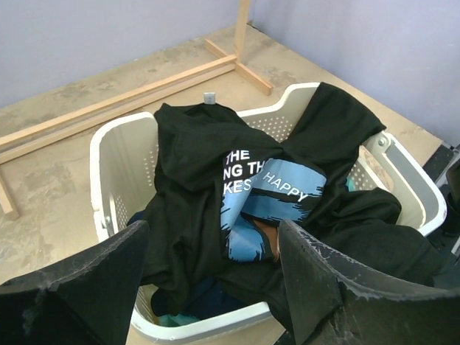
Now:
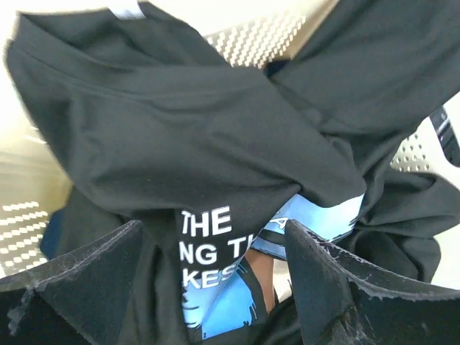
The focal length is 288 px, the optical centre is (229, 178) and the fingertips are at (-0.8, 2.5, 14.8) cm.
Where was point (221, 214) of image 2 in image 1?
[244, 152]
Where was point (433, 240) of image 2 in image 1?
[381, 220]
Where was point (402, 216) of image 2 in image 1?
[358, 206]
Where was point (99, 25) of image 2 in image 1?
[196, 107]
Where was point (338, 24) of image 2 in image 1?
[307, 118]
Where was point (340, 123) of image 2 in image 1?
[312, 158]
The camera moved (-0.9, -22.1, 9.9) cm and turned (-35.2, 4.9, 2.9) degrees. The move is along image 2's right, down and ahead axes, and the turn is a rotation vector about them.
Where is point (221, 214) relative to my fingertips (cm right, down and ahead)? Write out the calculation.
Same point in image 1: (244, 152)
Lens distortion: small
With the camera's turn undone = (244, 152) rotated by (35.2, -4.9, -2.9) degrees = (212, -67)
Parallax in y = -67 − 214 = -281 px
Pixels from centre = -67 − 178 = -245 px
Depth = (focal length × move down − pixels from centre × move ahead) / parallax = (288 × (-22.1) − (-245) × 9.9) / (-281) = (-6364.8 − (-2425.5)) / (-281) = -3939.3 / (-281) = 14.0 cm
Right of the camera = (x − centre x) × depth / focal length = (221 − 229) × 14.0 / 288 = -0.4 cm
Down from the camera = (y − centre y) × depth / focal length = (214 − 178) × 14.0 / 288 = 1.8 cm
Offset = (right, down, depth) − fingertips = (-0.4, 1.8, 14.0) − (-0.8, 2.5, 14.8) = (0.4, -0.7, -0.8) cm
If I closed now, would that point be between the fingertips? maybe
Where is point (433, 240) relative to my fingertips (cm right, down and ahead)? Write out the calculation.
Same point in image 1: (381, 220)
Lens distortion: small
With the camera's turn undone = (381, 220) rotated by (35.2, -4.9, -2.9) degrees = (363, 26)
Parallax in y = 26 − 240 = -214 px
Pixels from centre = 26 − 178 = -152 px
Depth = (focal length × move down − pixels from centre × move ahead) / parallax = (288 × (-22.1) − (-152) × 9.9) / (-214) = (-6364.8 − (-1504.8)) / (-214) = -4860 / (-214) = 22.7 cm
Right of the camera ≈ 16.4 cm
Down from the camera ≈ 5.0 cm
Offset = (right, down, depth) − fingertips = (16.4, 5.0, 22.7) − (-0.8, 2.5, 14.8) = (17.2, 2.5, 7.9) cm
If I closed now, would that point be between the fingertips? no
